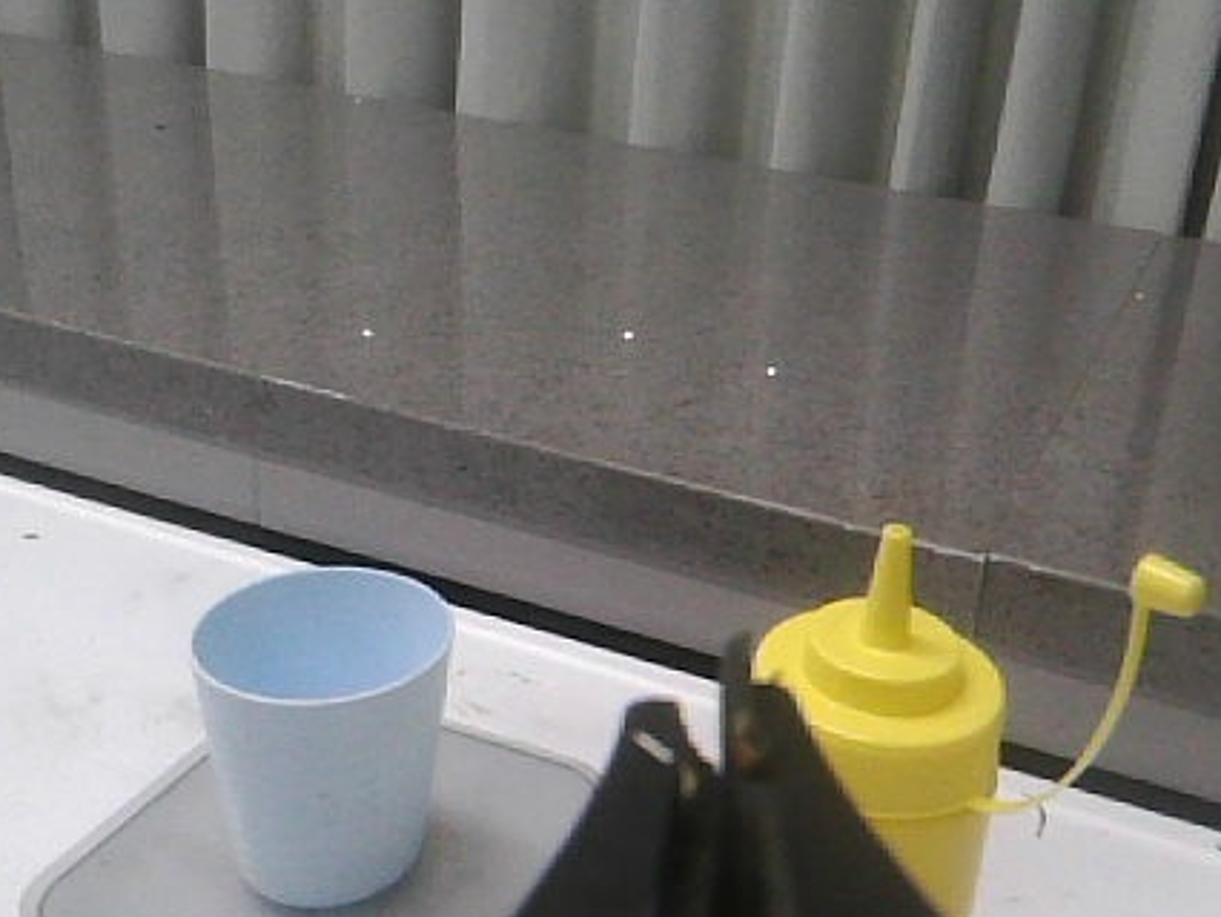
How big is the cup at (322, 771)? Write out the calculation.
True size ≈ 10.2 cm
Edges: (322, 568), (322, 906)
Size in the image = 906 − 568 = 338 px
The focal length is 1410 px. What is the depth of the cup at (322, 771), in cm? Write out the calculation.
Depth = focal length × true size ÷ size in the image = 1410 × 10.2 ÷ 338 = 42.6 cm
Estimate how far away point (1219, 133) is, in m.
1.10
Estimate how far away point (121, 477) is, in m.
0.74
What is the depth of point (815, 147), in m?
1.22
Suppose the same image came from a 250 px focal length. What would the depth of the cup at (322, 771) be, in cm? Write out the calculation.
Depth = focal length × true size ÷ size in the image = 250 × 10.2 ÷ 338 = 7.5 cm
